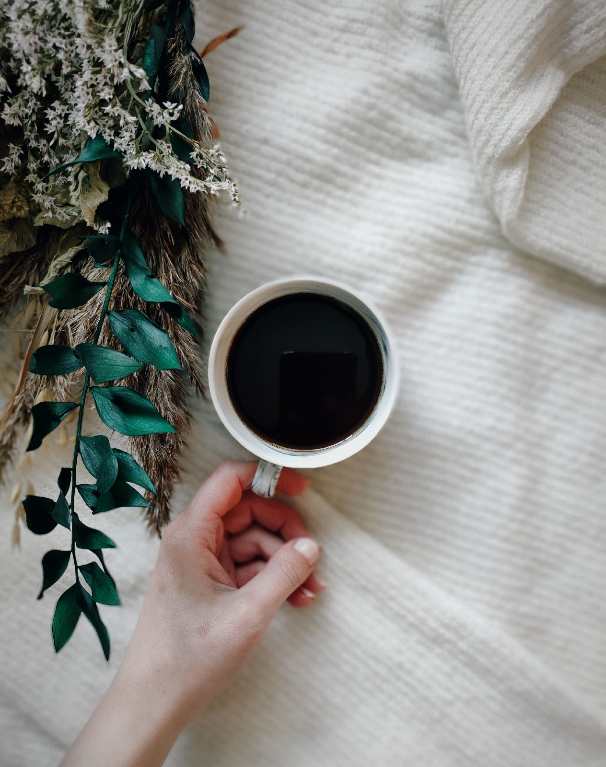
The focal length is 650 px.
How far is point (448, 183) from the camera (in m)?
0.371
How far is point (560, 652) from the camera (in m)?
0.393
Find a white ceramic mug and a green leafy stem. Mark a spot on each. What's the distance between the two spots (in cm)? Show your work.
White ceramic mug: pixel (270, 448), depth ≈ 33.2 cm
Green leafy stem: pixel (111, 412), depth ≈ 28.1 cm
Gap across the image ≈ 7.0 cm
Depth gap = 33.2 - 28.1 = 5.1 cm
Total distance = sqrt(gap across the image^2 + depth gap^2) = sqrt(7.0^2 + 5.1^2) = 8.7 cm
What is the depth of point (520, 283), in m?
0.381
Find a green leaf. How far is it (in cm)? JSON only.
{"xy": [128, 412], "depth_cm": 28.1}
